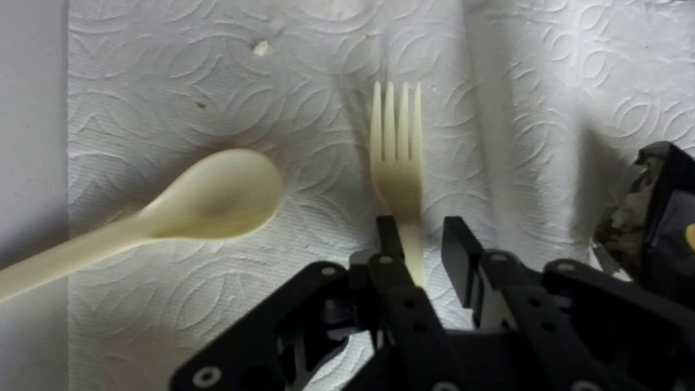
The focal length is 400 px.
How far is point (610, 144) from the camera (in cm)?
20.0
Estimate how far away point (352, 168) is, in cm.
17.6
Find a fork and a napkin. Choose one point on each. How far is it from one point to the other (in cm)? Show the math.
Fork: at (398, 174), depth ≈ 17.6 cm
Napkin: at (326, 103), depth ≈ 17.9 cm
Difference in the image plane ≈ 4.5 cm
Depth difference = 17.9 − 17.6 = 0.3 cm
Straight-line distance = √(difference in the image plane² + depth difference²) = √(4.5² + 0.3²) = 4.5 cm
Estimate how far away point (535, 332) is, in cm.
8.8
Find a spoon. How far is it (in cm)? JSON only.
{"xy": [217, 196], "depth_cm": 15.9}
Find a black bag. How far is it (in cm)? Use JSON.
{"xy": [670, 245], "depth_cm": 15.6}
